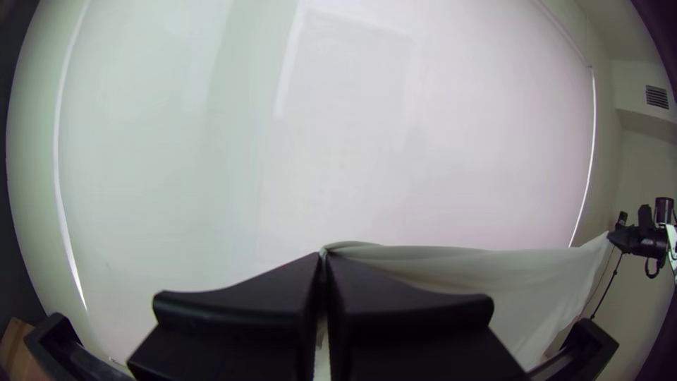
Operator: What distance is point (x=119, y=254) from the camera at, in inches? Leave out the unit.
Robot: 16.4
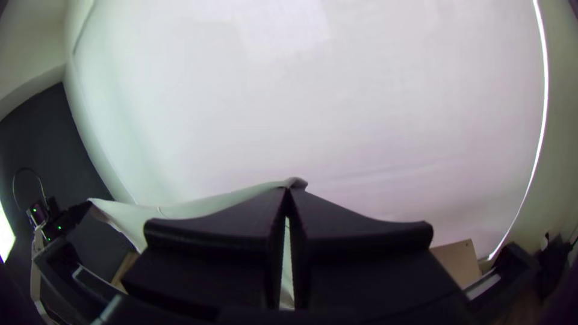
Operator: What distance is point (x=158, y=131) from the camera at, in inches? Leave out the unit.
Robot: 22.7
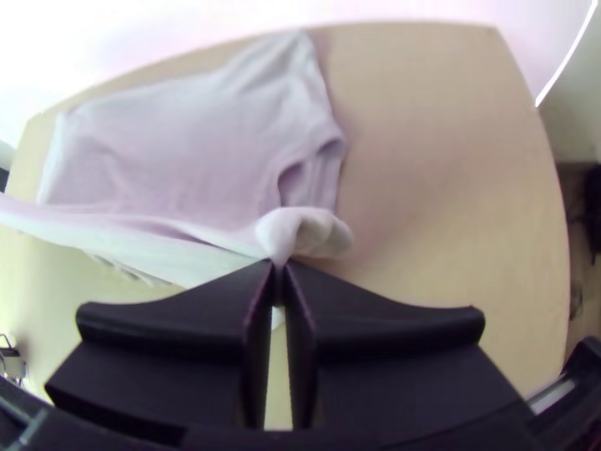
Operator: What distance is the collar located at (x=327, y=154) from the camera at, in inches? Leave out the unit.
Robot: 11.8
